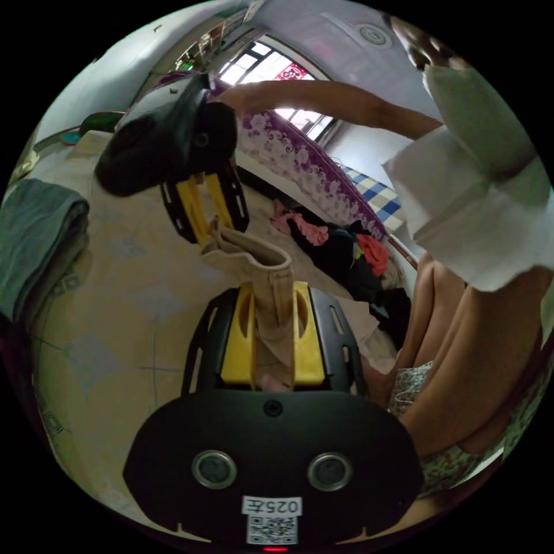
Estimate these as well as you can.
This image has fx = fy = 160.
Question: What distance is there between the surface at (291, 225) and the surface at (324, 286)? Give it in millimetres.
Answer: Approximately 677 mm.

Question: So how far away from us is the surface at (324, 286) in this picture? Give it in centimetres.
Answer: 121.4 cm, roughly.

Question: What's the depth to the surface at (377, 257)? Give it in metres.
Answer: Estimated at 1.624 m.

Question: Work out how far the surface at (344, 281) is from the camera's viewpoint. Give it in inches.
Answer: About 59.4 in.

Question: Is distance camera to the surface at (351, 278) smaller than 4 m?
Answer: yes

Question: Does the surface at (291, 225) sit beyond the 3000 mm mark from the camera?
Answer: no

